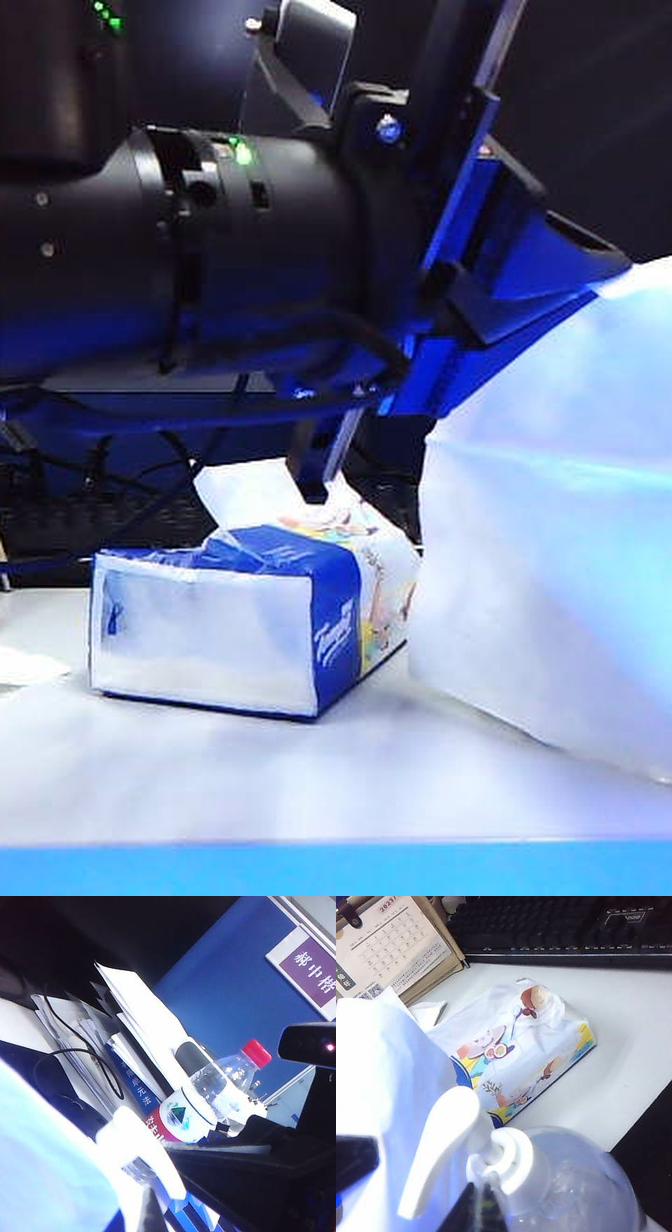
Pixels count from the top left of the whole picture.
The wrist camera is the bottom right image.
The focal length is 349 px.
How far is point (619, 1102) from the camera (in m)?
0.277
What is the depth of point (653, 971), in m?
0.358
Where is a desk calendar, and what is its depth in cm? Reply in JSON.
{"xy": [377, 945], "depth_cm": 48.7}
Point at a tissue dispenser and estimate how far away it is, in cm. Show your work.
Position in the image: (514, 1049)
Endpoints: (468, 1075), (564, 1002)
Apparent size = √((564 − 468)² + (1075 − 1002)²) = 121 px
Actual size ≈ 10.4 cm
Depth = focal length × actual size / apparent size = 349 × 10.4 / 121 = 30.0 cm
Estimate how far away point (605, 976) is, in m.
0.384
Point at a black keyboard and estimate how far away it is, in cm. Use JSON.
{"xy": [591, 914], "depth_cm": 39.8}
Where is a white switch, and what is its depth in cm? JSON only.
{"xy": [446, 1154], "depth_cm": 10.3}
